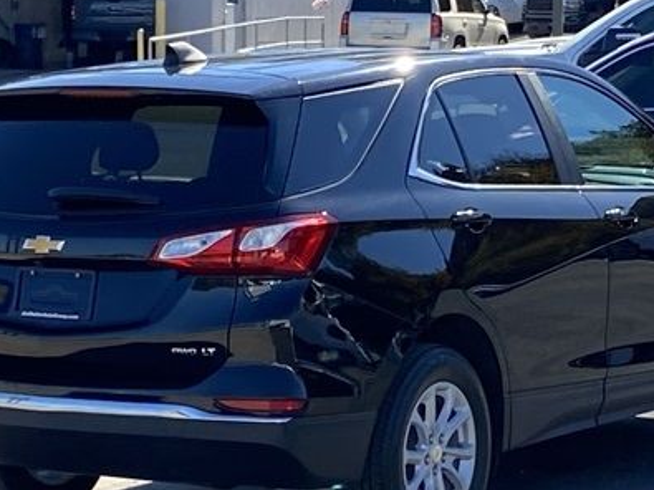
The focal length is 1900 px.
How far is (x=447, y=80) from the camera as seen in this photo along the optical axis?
709cm

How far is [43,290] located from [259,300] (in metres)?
0.78

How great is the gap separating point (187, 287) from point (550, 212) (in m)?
1.71

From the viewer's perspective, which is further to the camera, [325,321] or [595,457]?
[595,457]

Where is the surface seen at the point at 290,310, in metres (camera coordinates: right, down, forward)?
(-0.12, 0.21, 6.12)

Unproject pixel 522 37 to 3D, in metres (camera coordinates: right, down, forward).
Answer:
(5.07, -5.39, 49.36)

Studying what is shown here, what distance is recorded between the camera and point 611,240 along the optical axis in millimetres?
7516

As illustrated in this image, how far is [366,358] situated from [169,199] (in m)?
0.84

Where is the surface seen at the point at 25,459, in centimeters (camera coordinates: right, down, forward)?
(-102, 73, 644)

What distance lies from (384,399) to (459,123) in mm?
1218

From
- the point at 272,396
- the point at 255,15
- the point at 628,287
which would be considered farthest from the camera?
the point at 255,15

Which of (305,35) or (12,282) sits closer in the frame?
(12,282)

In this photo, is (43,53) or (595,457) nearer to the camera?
(595,457)

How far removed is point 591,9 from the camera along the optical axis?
164 feet

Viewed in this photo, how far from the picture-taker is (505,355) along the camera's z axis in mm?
6963

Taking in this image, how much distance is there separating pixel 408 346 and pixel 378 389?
0.22 m

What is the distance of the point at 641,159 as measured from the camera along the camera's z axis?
800 cm

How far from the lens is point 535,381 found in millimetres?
7130

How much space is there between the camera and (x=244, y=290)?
6.11 meters

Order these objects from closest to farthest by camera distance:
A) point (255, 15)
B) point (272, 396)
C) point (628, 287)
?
point (272, 396) → point (628, 287) → point (255, 15)

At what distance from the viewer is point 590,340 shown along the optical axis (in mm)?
7405

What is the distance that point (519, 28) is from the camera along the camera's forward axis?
171ft

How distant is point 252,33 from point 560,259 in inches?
1177
